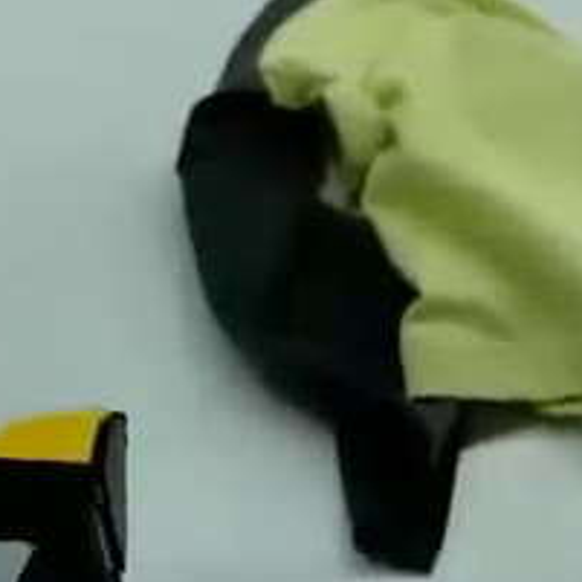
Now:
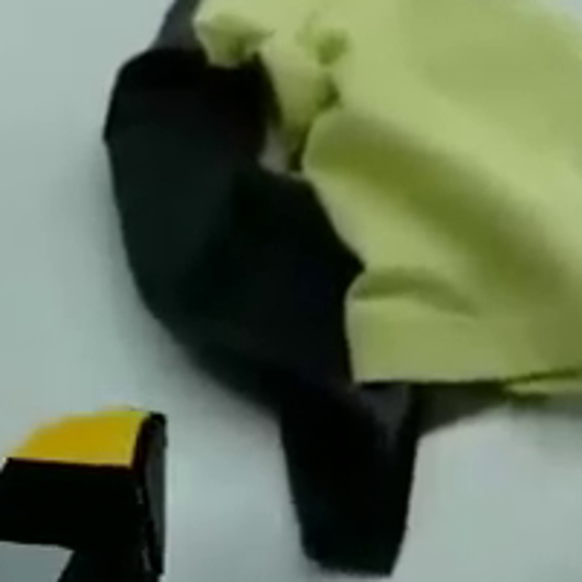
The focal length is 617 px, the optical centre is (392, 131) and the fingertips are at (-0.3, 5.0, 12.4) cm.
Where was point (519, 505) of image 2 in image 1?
[553, 514]
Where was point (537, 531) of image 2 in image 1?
[570, 538]
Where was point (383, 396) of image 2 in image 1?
[433, 409]
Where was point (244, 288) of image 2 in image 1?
[298, 311]
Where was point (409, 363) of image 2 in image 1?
[456, 381]
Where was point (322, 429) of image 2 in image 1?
[376, 440]
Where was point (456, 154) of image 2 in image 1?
[502, 195]
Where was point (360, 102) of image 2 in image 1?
[417, 146]
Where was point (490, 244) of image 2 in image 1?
[531, 277]
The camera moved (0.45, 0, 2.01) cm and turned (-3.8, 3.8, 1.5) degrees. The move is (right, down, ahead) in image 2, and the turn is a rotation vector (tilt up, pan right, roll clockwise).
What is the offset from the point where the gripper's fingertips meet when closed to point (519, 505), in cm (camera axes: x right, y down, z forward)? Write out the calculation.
Match in image 1: (553, 514)
Lens distortion: too large to triangulate
Depth: about 15.2 cm
Right of the camera: about 3.7 cm
Down from the camera: about 10.8 cm
From the fingertips = (right, down, depth) - fingertips = (3.7, 10.8, 15.2) - (-0.3, 5.0, 12.4) = (4.0, 5.8, 2.8) cm
Between the fingers? no
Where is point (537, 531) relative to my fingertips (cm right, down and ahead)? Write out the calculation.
Match in image 1: (570, 538)
Lens distortion: too large to triangulate
Depth: about 14.6 cm
Right of the camera: about 4.1 cm
Down from the camera: about 11.5 cm
From the fingertips = (right, down, depth) - fingertips = (4.1, 11.5, 14.6) - (-0.3, 5.0, 12.4) = (4.4, 6.5, 2.2) cm
Between the fingers? no
